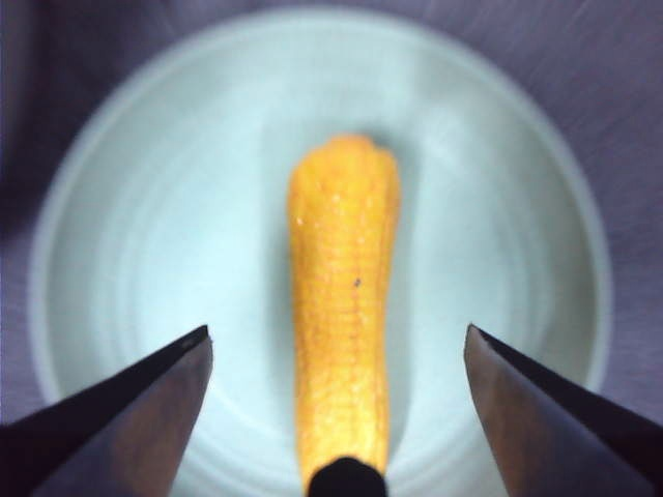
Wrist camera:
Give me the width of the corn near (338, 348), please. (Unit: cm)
3.2 cm
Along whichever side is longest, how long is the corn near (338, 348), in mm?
108 mm
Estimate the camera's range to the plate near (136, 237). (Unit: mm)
188 mm
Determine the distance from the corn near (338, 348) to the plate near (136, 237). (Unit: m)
0.095 m
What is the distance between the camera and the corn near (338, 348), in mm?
155 mm
